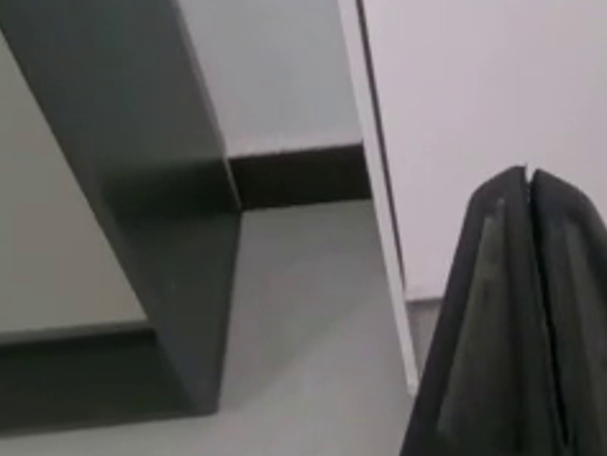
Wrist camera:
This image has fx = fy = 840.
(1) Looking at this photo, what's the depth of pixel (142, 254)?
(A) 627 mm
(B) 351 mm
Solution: A
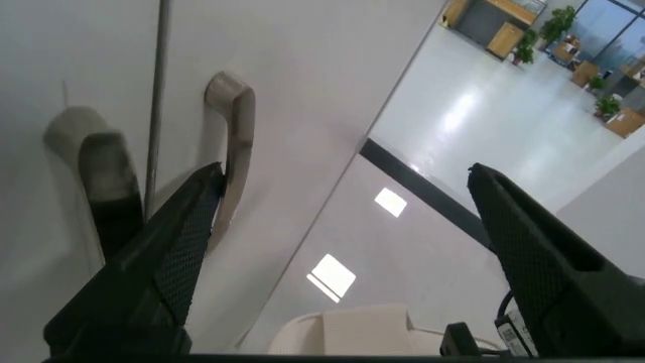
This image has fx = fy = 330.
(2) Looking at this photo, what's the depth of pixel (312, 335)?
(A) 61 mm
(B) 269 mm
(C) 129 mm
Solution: B
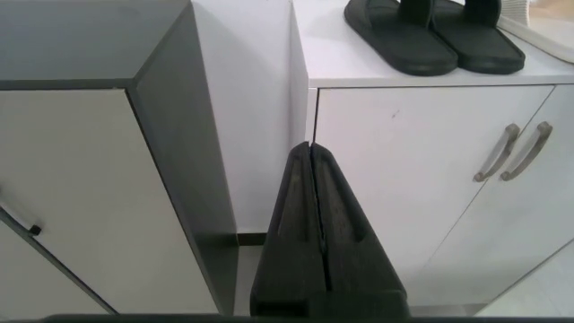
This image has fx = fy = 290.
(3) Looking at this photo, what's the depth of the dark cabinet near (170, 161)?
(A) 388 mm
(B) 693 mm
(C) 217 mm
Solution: A
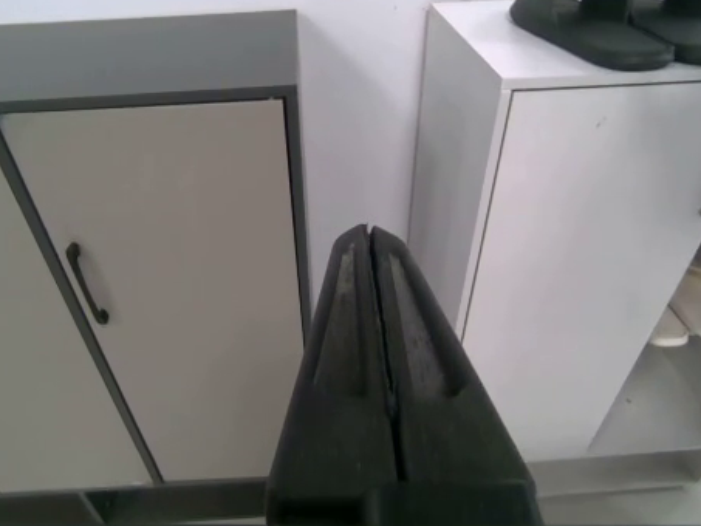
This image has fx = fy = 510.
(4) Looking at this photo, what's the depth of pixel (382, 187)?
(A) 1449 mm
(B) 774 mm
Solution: B
